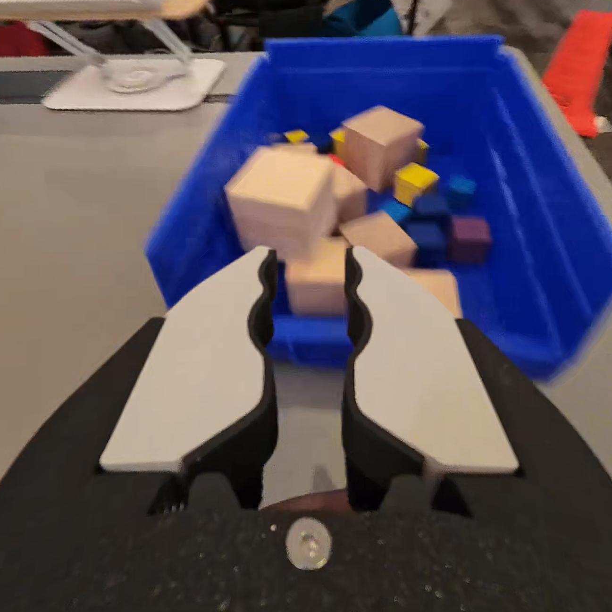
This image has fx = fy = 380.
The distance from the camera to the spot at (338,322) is 8.2 inches.
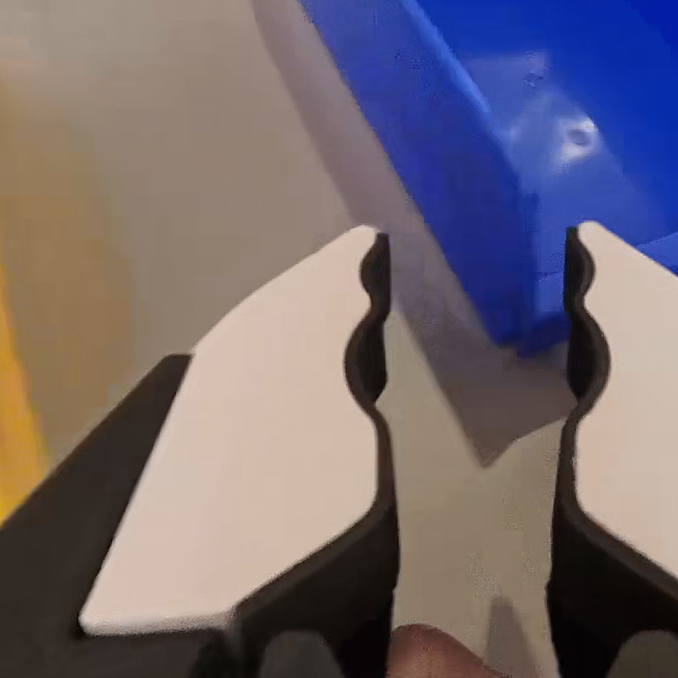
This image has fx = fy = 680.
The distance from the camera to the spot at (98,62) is 13.2 inches.
